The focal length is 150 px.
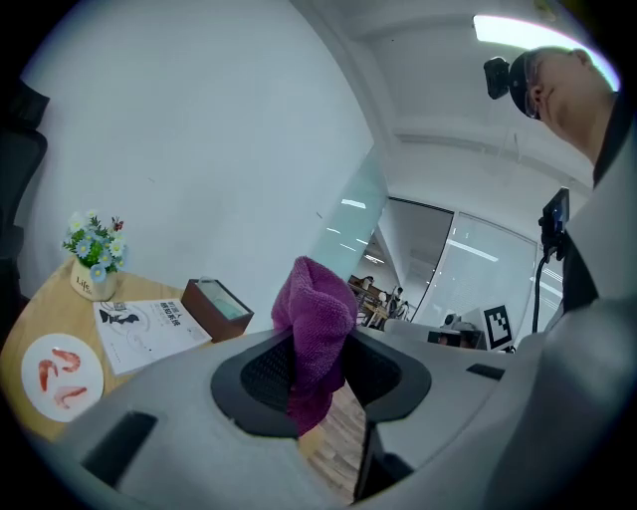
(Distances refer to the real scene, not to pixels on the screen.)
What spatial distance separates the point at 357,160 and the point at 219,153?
1188mm

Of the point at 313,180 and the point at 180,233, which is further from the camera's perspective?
the point at 313,180

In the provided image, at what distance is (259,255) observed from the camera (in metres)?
0.959

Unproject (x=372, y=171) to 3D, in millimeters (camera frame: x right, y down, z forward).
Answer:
(601, -915, 1508)

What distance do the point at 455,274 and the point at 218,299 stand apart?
6.444 feet

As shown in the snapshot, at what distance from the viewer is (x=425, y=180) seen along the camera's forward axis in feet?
5.678

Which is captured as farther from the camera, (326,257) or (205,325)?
(326,257)

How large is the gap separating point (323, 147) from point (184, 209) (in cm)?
100.1

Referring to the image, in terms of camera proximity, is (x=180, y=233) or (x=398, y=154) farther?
(x=398, y=154)

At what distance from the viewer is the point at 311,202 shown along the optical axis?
3.635 ft

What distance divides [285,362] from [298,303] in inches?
1.43

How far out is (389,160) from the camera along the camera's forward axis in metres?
2.081

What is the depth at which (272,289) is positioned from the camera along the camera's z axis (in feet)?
3.656

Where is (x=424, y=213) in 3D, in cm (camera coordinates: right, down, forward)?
(162.0, -61.7, 199.8)

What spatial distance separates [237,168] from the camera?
68.6 centimetres

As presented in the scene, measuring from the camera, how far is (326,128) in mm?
951

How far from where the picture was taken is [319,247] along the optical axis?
52.65 inches

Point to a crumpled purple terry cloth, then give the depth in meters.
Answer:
[316, 324], 0.078 meters
